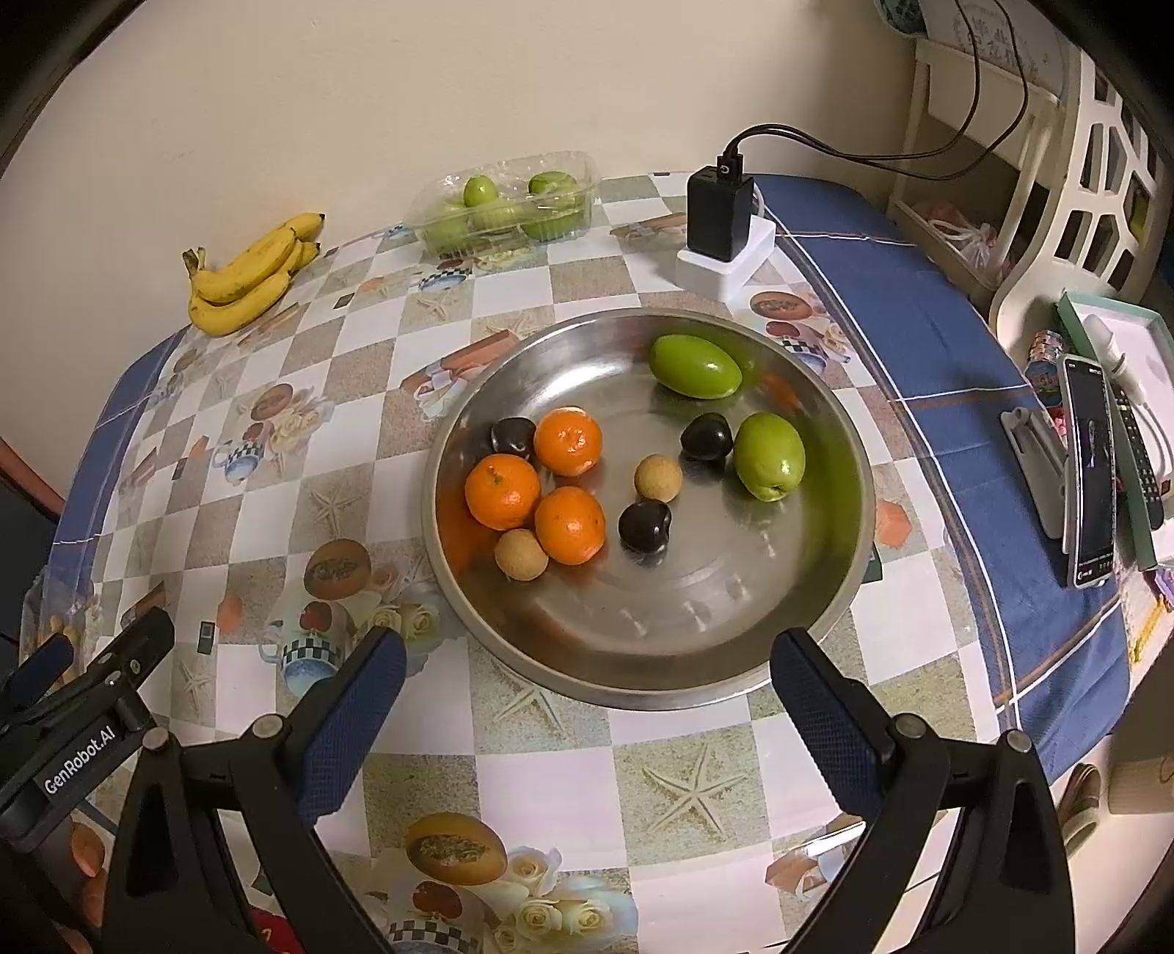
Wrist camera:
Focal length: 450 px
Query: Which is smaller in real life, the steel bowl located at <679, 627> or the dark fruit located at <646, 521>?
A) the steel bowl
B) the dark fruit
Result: B
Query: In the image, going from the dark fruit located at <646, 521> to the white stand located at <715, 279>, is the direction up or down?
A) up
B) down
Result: A
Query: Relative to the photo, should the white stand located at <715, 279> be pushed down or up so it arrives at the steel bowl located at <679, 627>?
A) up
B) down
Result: B
